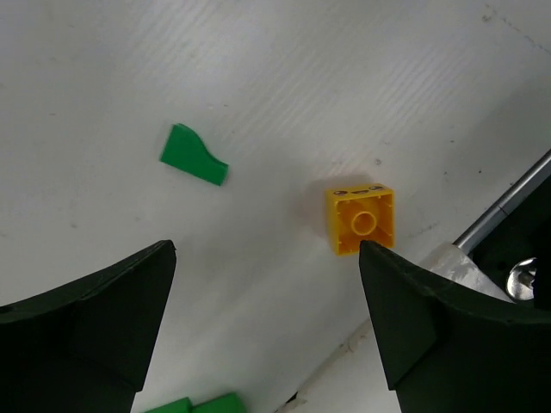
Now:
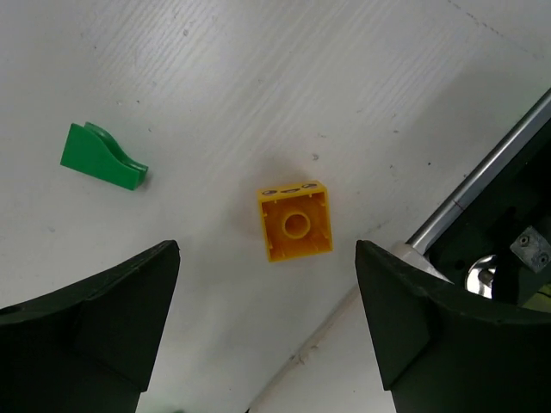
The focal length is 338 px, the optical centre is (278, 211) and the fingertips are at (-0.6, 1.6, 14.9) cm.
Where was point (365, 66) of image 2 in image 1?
[430, 82]
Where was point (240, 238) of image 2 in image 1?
[306, 233]
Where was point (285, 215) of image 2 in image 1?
[355, 213]
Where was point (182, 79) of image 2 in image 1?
[266, 87]
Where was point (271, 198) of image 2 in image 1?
[344, 198]
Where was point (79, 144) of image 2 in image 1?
[178, 143]
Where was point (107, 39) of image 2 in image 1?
[204, 49]
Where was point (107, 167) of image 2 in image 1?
[198, 163]
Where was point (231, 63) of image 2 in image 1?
[310, 73]
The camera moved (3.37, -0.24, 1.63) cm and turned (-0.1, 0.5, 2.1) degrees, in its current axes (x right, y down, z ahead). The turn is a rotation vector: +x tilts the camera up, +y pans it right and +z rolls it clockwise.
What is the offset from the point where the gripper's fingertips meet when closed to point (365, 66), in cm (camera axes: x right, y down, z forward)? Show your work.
Same point in image 1: (430, 82)
Lens distortion: small
With the camera's turn undone = (430, 82) rotated by (0.1, -0.5, -2.1) degrees = (422, 76)
Disparity in x = 422 - 365 = 57 px
Pixels from centre = 422 - 278 = 144 px
Depth = (focal length × move right - pixels from centre × move ahead) / disparity = (338 × 3.37 - 144 × 1.63) / 57 = (1139.06 - 234.72) / 57 = 904.34 / 57 = 15.9 cm
Right of the camera = (x - centre x) × depth / focal length = (365 - 278) × 15.9 / 338 = 4.1 cm
Down from the camera = (y - centre y) × depth / focal length = (66 - 211) × 15.9 / 338 = -6.8 cm
From the fingertips = (right, down, depth) - fingertips = (4.1, -6.8, 15.9) - (-0.6, 1.6, 14.9) = (4.7, -8.4, 1.0) cm
Between the fingers? no
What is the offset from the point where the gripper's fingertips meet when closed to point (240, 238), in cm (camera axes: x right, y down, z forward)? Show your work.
Same point in image 1: (306, 233)
Lens distortion: small
With the camera's turn undone = (306, 233) rotated by (0.1, -0.5, -2.1) degrees = (304, 231)
Disparity in x = 304 - 240 = 64 px
Pixels from centre = 304 - 278 = 26 px
Depth = (focal length × move right - pixels from centre × move ahead) / disparity = (338 × 3.37 - 26 × 1.63) / 64 = (1139.06 - 42.38) / 64 = 1096.68 / 64 = 17.1 cm
Right of the camera = (x - centre x) × depth / focal length = (240 - 278) × 17.1 / 338 = -1.9 cm
Down from the camera = (y - centre y) × depth / focal length = (238 - 211) × 17.1 / 338 = 1.4 cm
From the fingertips = (right, down, depth) - fingertips = (-1.9, 1.4, 17.1) - (-0.6, 1.6, 14.9) = (-1.3, -0.2, 2.2) cm
Between the fingers? no
